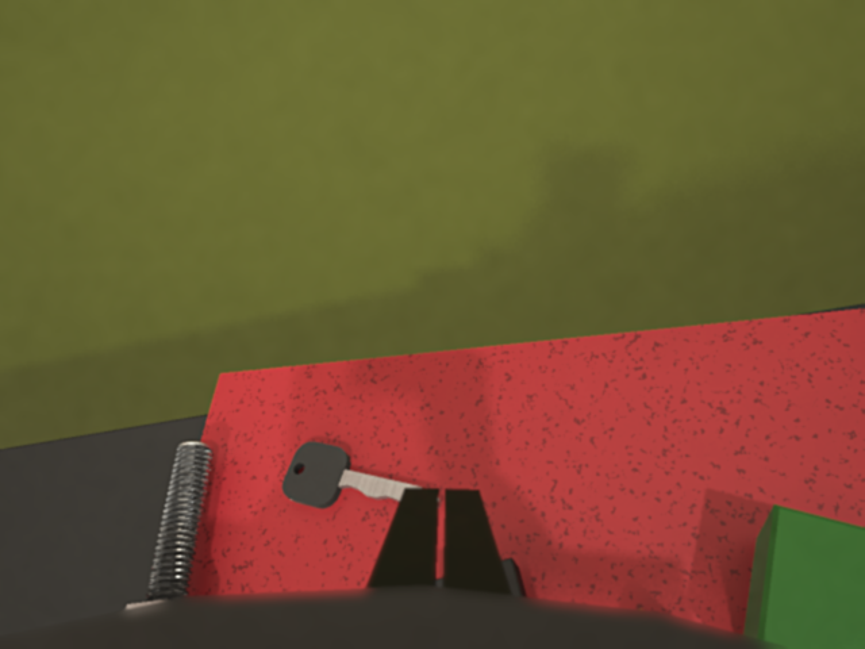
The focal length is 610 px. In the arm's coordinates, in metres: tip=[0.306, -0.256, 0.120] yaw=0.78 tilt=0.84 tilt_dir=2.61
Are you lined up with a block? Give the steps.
Block: at (807, 583)
Going straight down, the gripper lands at: (502, 578)
Offset right in the image ~ 0.064 m
Offset up in the image ~ -0.006 m
Image right, in the arm's axes = (cos(yaw), sin(yaw)) = (cos(0.78), sin(0.78)) = (0.711, 0.703)
Image up, in the arm's axes = (-sin(yaw), cos(yaw)) = (-0.703, 0.711)
Move = offset right * image right + offset up * image up = 0.064 * (0.711, 0.703) + (-0.006) * (-0.703, 0.711) = (0.050, 0.041) m
Goal = tip + move = (0.306, -0.256) + (0.050, 0.041) = (0.356, -0.215) m
Distance to move = sqrt(0.050**2 + 0.041**2) = 0.065 m
Lined up (within 0.02 m)? 0.065 >= 0.02, so no
